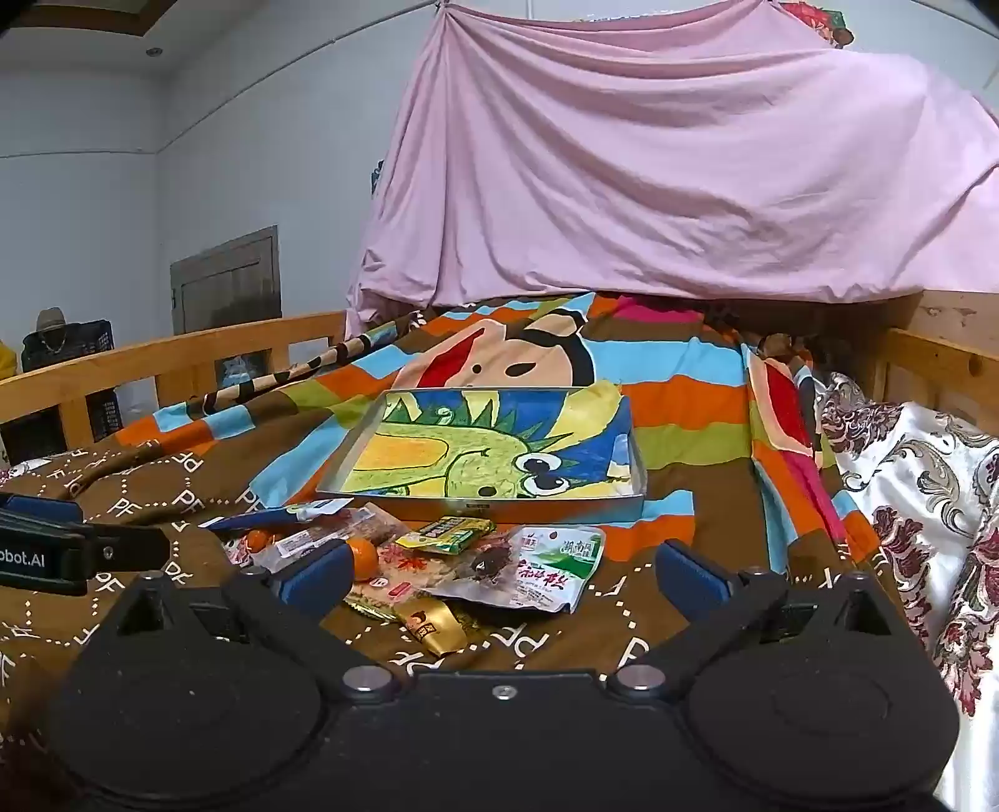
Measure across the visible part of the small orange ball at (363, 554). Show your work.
Actual size ~ 3.3 cm
Edges: (360, 537), (368, 580)
Size in the image = sqrt((368 - 360)**2 + (580 - 537)**2) = 44 px
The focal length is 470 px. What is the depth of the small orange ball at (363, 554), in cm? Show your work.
Depth = focal length * actual size / size in the image = 470 * 3.3 / 44 = 35.2 cm
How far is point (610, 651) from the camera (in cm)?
25.9
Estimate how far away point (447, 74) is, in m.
1.021
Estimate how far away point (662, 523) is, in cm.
40.6
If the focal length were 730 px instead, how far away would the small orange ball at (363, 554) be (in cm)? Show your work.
Depth = focal length * actual size / size in the image = 730 * 3.3 / 44 = 54.8 cm
